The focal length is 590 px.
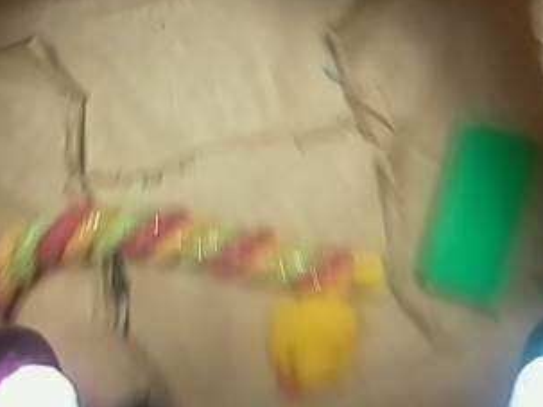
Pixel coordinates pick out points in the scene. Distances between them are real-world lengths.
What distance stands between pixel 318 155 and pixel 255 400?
92 millimetres

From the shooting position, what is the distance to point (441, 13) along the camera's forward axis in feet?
0.726

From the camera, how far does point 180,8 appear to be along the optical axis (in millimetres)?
224

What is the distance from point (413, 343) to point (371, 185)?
0.060 m

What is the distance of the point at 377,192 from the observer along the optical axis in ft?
0.740

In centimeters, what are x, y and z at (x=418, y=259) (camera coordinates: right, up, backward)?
(5.4, -2.1, -21.8)

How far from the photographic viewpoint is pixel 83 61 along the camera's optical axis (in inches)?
8.76

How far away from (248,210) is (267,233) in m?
0.013

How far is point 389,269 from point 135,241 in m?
0.093

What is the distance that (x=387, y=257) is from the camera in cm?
22.2

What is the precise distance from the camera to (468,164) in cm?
20.9

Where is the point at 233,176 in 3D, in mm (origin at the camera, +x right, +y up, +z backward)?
(-14, 10, -225)

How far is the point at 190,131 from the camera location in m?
0.225

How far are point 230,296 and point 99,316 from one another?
0.154ft

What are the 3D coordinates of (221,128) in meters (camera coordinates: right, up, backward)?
(-0.019, 0.029, -0.226)

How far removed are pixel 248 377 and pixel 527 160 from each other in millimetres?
127

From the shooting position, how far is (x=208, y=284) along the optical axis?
0.219 m

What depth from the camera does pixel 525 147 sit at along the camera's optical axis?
0.685 ft
